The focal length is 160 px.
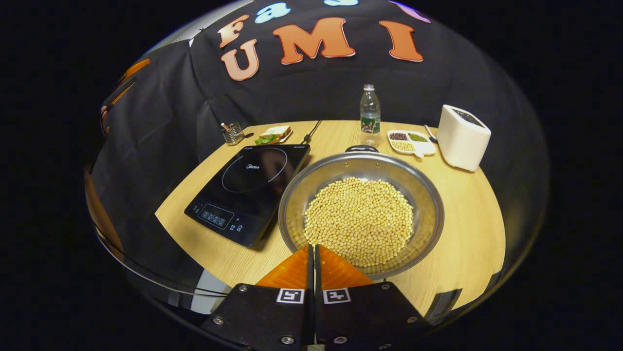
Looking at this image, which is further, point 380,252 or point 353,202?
point 353,202

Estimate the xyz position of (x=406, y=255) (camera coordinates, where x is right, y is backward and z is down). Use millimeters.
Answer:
(127, -159, 116)

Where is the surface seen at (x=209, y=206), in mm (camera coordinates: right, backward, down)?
(-230, -289, 69)

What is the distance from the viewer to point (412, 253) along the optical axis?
0.154m

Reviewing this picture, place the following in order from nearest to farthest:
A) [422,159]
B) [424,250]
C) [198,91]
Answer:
[424,250], [422,159], [198,91]

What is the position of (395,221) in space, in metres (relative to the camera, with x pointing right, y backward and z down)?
(0.136, -0.221, 0.077)

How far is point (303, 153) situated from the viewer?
395 millimetres

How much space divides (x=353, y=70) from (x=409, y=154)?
0.493 m

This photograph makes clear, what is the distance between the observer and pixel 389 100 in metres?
0.578

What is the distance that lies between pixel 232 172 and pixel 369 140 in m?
0.413

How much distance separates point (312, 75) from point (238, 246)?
2.598 feet

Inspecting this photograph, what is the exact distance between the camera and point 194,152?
865 mm

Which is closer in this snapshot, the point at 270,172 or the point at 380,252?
the point at 380,252

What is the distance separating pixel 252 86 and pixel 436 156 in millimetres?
934

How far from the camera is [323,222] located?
0.251 metres

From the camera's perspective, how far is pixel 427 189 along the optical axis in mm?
204

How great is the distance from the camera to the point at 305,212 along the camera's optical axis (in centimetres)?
26.9

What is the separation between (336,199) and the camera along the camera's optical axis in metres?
0.281

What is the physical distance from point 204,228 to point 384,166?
0.436 m

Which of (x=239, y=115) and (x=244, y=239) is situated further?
(x=239, y=115)

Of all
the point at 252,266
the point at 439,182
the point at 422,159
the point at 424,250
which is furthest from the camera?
the point at 422,159

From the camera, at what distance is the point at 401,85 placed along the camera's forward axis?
0.497 meters

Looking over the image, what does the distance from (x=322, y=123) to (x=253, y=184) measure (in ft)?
1.708
